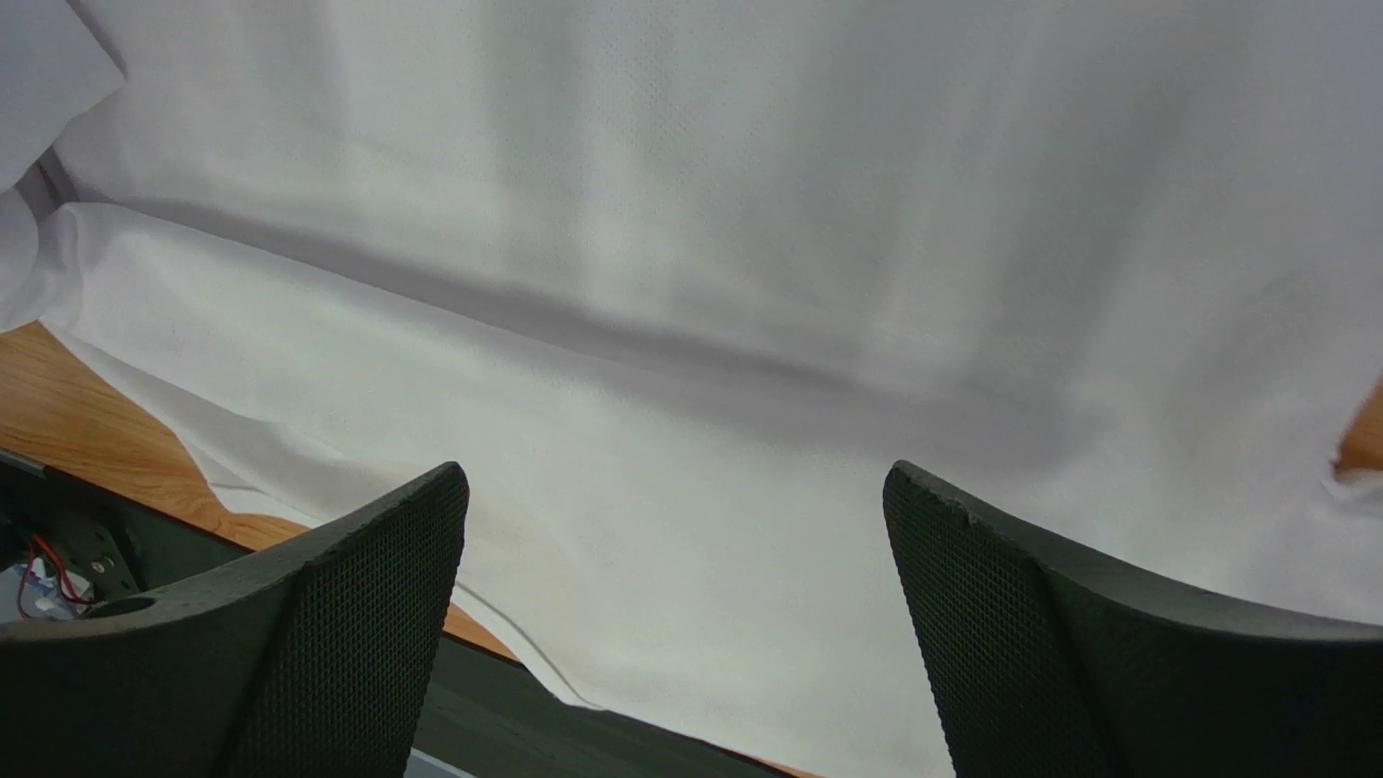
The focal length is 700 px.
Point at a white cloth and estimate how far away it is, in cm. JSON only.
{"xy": [814, 239], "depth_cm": 16.7}
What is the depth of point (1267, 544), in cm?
16.8
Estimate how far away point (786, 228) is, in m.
0.168
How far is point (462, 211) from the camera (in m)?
0.198
